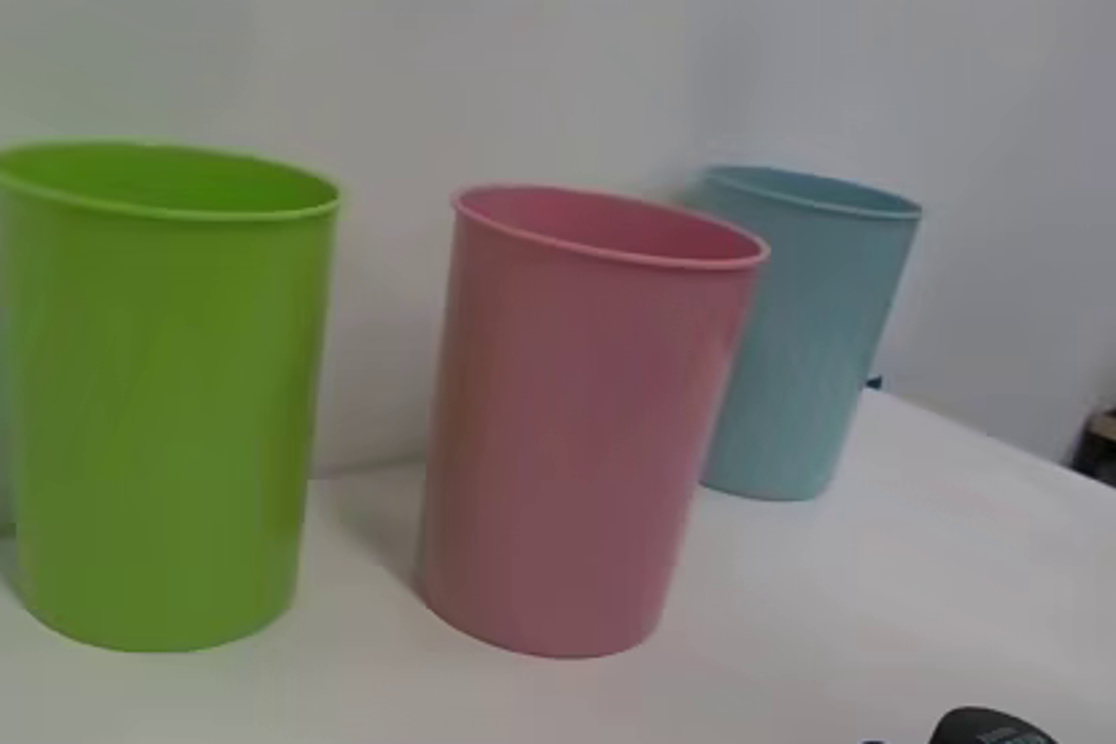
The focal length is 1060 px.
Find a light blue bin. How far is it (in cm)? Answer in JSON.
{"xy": [801, 327], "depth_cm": 75.2}
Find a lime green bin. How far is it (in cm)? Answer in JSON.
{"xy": [165, 389], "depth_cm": 47.7}
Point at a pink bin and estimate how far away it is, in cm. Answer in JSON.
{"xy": [580, 416], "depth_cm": 52.3}
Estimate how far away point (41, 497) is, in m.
0.52
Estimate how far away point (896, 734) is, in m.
0.56
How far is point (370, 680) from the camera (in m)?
0.54
